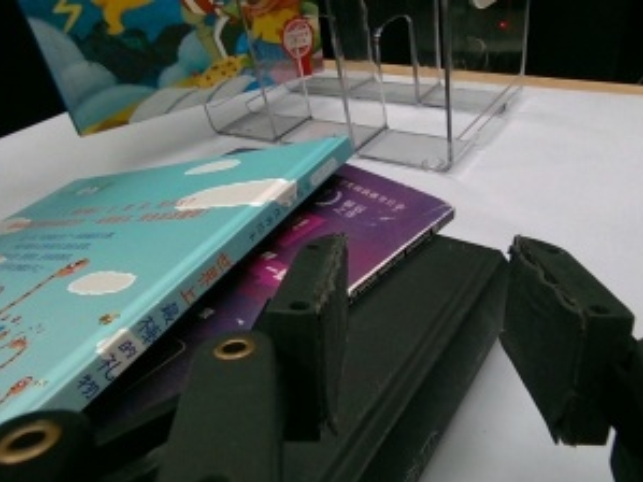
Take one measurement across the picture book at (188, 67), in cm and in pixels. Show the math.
Actual span ≈ 21.5 cm
Endpoints: (48, 67), (319, 67)
Span in the image = 319 - 48 = 271 px
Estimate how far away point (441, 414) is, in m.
0.15
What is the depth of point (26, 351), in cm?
14.5
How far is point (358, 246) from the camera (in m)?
0.19
